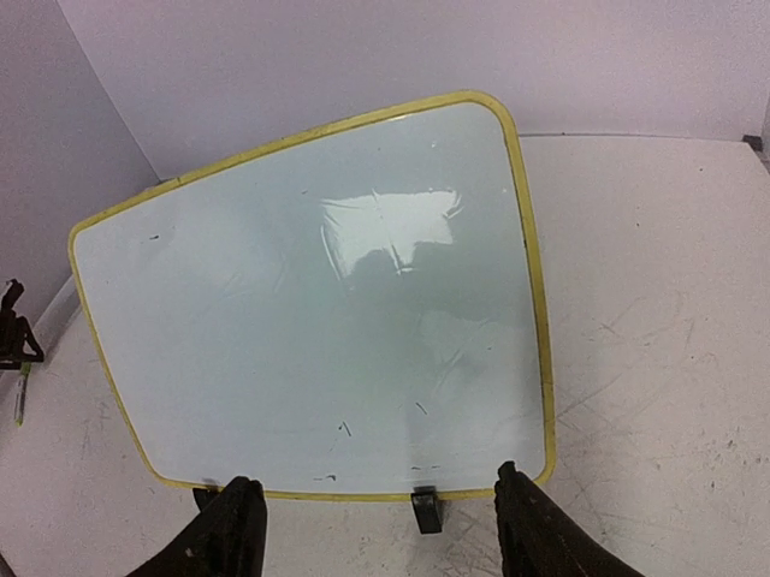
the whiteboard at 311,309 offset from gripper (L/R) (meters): left by 0.035
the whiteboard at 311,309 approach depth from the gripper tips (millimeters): 121
